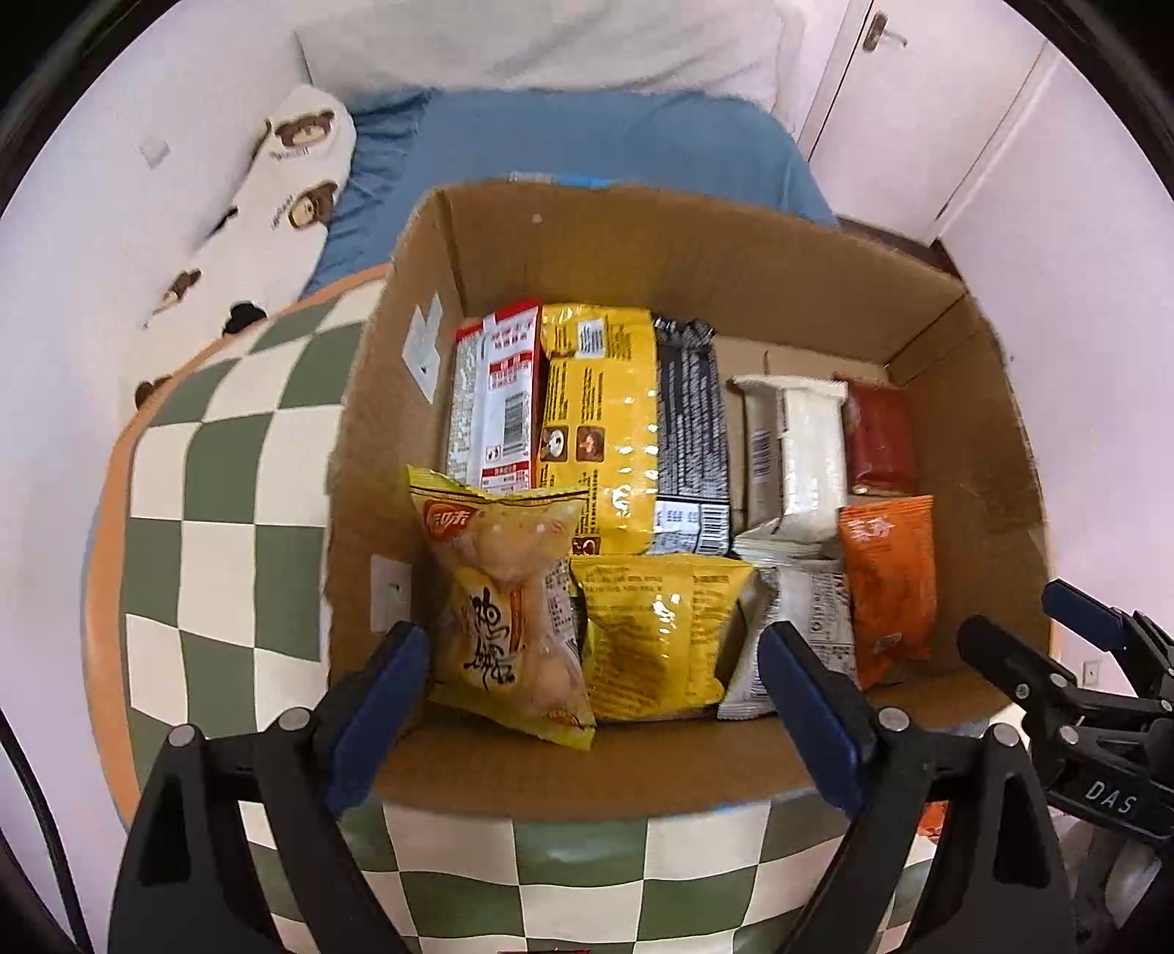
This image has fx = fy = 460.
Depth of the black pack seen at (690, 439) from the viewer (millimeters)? ~232 mm
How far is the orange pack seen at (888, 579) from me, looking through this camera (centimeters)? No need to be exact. ~21 cm
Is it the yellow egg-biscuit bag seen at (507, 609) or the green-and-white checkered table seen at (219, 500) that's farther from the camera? the green-and-white checkered table
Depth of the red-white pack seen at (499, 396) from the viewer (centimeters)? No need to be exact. ~23 cm
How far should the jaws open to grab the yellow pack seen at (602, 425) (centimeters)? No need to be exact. ~6 cm
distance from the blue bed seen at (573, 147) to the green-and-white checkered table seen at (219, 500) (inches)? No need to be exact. ~43 in
